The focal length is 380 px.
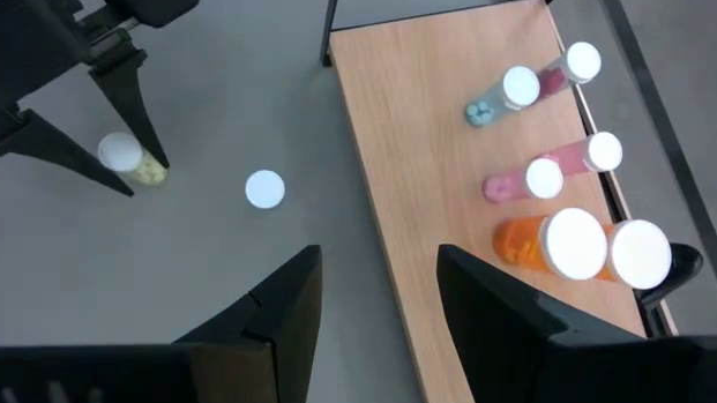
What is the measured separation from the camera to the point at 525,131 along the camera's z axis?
1.017 ft

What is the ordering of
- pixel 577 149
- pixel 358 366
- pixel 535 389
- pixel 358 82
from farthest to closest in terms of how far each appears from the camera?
pixel 358 366 > pixel 358 82 > pixel 577 149 > pixel 535 389

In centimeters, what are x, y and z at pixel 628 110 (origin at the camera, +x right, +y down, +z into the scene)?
(99.7, -33.7, 139.0)

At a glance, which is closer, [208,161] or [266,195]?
[266,195]

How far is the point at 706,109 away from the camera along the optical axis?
1446 millimetres

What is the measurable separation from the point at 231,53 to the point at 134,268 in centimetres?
19.3

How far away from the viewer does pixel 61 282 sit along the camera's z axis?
0.921 ft

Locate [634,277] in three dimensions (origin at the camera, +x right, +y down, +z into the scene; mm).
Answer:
(175, 48, 239)

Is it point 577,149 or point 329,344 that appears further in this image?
point 329,344

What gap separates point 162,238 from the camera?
0.972 feet

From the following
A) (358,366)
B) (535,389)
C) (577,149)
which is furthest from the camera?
(358,366)

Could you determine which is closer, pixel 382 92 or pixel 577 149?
pixel 577 149

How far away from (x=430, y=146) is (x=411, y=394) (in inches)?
8.24

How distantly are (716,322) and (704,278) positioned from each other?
6.66 inches

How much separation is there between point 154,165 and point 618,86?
64.18 inches

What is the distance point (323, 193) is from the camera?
12.68 inches

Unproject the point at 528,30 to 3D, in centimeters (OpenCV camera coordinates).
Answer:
(14.4, -14.5, 31.8)

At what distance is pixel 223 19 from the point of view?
0.320 metres

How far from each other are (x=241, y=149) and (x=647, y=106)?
163.2 cm

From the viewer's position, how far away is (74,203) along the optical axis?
28.7 centimetres

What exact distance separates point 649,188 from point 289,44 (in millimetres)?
1535

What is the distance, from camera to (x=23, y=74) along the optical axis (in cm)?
15.1

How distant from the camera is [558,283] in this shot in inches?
11.92
